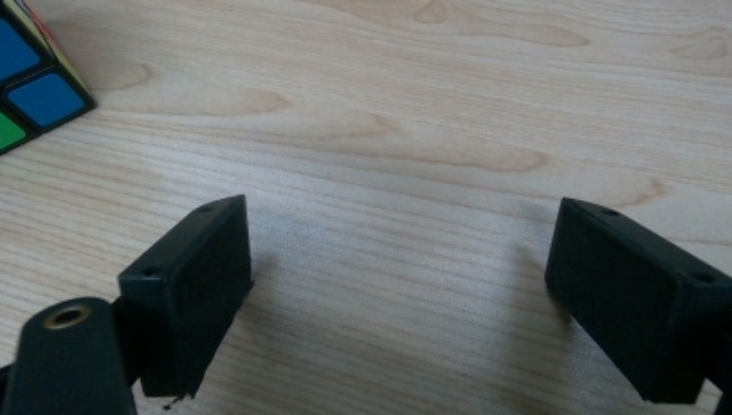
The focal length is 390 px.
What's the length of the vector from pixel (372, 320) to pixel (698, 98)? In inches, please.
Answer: Close to 5.1 in.
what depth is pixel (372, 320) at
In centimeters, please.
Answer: The camera is 9.6 cm from pixel (372, 320).
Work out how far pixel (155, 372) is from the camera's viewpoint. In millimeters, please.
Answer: Estimated at 62 mm.
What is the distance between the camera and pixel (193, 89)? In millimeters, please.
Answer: Roughly 131 mm.
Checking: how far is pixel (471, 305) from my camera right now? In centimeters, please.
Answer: Its depth is about 9.8 cm.
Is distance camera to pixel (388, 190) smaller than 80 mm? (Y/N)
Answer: N
